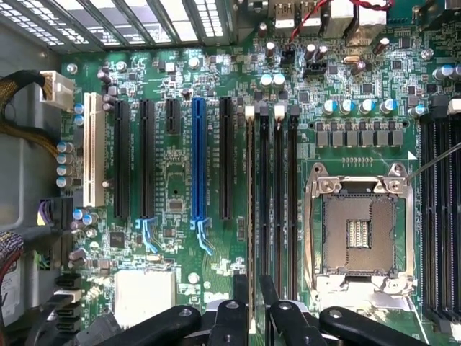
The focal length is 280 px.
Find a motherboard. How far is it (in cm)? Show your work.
Position in the image: (253, 158)
Opposite edges: (60, 176), (439, 176)
Apparent span = 439 - 60 = 379 px
True span ~ 28.3 cm
Depth = focal length * true span / apparent span = 280 * 28.3 / 379 = 20.9 cm
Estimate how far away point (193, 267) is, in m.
0.217
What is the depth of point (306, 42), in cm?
21.1
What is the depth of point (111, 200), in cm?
22.4
